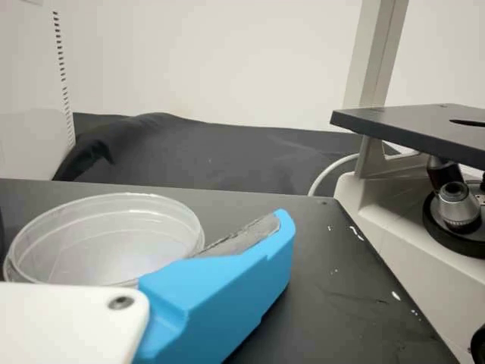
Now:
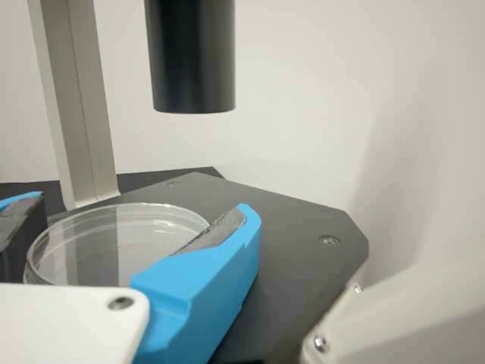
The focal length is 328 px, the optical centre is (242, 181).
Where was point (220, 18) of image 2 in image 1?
out of view
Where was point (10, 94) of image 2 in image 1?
[214, 29]
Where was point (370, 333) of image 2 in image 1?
out of view
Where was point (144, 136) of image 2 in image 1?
[315, 82]
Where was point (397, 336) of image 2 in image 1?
out of view
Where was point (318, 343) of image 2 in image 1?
out of view
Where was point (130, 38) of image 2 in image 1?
out of view
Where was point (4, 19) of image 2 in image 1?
out of view
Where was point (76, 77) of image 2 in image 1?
out of view
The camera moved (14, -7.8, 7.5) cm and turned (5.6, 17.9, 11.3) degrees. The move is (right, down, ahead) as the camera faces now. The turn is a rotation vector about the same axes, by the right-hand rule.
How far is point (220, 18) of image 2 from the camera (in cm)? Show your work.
Match in image 1: out of view, so can't triangulate
Estimated depth ≈ 16.3 cm
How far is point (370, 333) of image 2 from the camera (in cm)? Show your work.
Match in image 1: out of view, so can't triangulate
Estimated depth ≈ 13.2 cm
